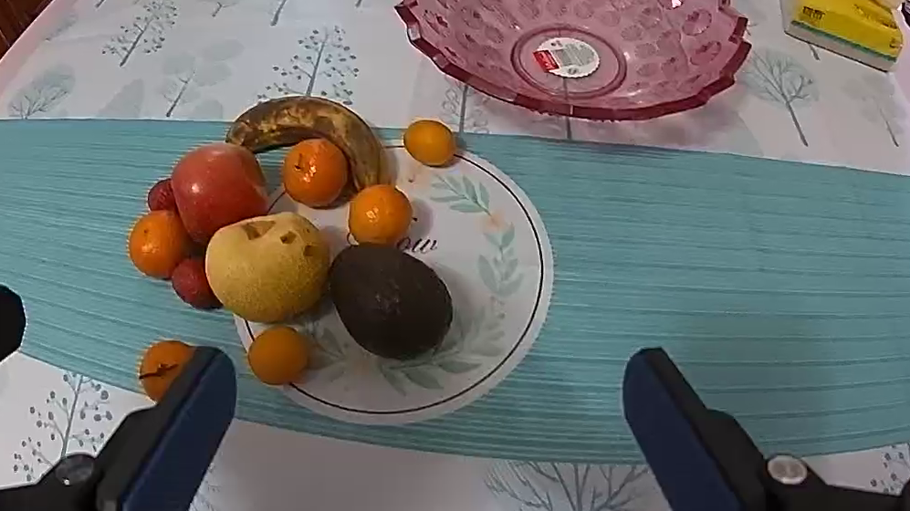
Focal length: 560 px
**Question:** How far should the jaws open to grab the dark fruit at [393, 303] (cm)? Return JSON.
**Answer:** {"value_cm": 7.2}

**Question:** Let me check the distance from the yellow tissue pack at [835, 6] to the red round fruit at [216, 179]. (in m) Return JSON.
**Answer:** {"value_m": 0.576}

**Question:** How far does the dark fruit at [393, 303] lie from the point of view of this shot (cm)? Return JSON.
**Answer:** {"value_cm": 28.1}

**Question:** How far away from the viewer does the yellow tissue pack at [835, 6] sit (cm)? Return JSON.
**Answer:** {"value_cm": 42.5}

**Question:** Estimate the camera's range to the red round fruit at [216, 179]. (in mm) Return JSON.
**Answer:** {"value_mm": 329}

